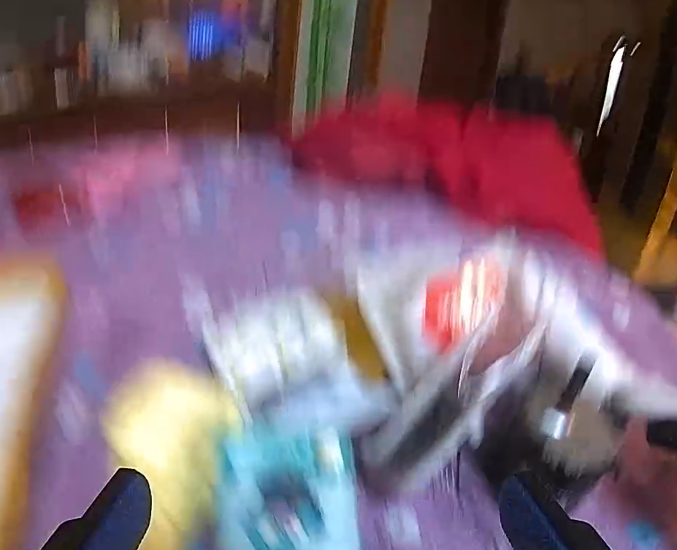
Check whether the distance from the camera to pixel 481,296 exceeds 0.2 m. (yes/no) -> yes
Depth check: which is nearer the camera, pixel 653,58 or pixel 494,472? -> pixel 494,472
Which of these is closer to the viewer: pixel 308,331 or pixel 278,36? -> pixel 308,331
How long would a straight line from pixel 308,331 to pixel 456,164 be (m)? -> 0.392
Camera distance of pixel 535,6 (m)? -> 3.770
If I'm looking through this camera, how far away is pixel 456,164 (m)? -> 0.568
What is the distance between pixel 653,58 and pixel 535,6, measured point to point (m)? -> 2.921
